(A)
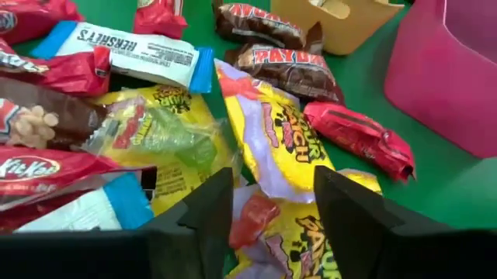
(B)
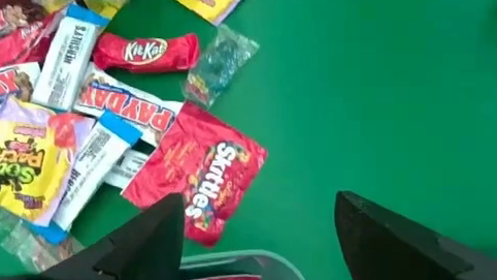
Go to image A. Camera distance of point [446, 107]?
Approx. 19.8 cm.
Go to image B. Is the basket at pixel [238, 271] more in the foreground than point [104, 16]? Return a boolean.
True
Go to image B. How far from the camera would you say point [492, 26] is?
Approx. 31.0 cm.
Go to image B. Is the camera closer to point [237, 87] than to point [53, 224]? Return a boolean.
False
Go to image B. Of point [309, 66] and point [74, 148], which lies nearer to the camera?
Point [74, 148].
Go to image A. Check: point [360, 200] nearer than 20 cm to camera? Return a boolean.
True
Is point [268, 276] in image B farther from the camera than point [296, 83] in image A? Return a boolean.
True
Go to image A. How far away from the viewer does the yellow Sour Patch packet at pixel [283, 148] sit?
Approx. 12.8 cm.
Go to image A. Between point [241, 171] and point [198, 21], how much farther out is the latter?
Approx. 6.3 cm.
